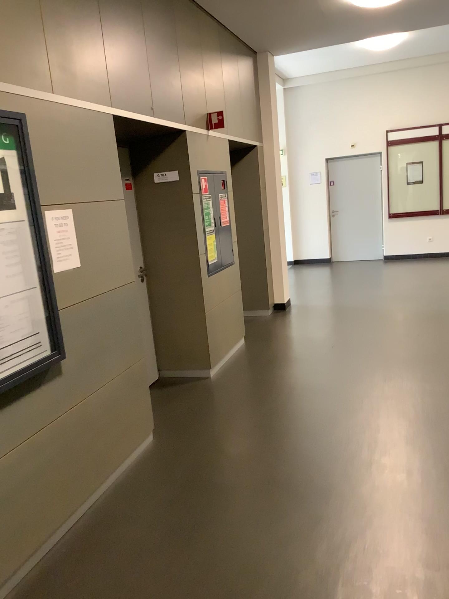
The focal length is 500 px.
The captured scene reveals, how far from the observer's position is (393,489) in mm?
2553

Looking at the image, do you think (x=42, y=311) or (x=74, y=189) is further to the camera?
(x=74, y=189)

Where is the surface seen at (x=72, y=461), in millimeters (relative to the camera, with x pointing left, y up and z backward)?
(767, -853, -2525)

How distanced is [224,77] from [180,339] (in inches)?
104

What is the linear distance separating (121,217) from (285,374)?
204 cm

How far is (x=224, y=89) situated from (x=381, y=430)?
3555 millimetres

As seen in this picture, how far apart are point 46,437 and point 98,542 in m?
0.56

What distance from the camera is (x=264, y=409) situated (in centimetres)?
362

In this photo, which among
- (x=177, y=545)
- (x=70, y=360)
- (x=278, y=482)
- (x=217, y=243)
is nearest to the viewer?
(x=177, y=545)

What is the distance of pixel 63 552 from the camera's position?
7.60ft

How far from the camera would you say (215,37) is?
15.3 ft

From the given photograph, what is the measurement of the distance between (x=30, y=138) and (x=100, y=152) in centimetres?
60

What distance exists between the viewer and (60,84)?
8.13 ft

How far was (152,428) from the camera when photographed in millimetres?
3422

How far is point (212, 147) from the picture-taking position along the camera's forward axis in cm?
458

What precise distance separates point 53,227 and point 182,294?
6.33 ft

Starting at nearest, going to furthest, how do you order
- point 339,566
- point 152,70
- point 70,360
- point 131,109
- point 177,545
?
point 339,566 → point 177,545 → point 70,360 → point 131,109 → point 152,70

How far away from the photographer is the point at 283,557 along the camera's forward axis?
2168 mm

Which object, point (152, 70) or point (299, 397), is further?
point (299, 397)

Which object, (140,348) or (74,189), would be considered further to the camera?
(140,348)

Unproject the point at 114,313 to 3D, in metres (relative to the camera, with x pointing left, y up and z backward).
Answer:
(0.65, -0.12, -2.95)

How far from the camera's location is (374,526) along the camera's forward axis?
230 centimetres

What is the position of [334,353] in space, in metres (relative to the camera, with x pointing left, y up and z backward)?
(-1.04, -0.56, -4.65)
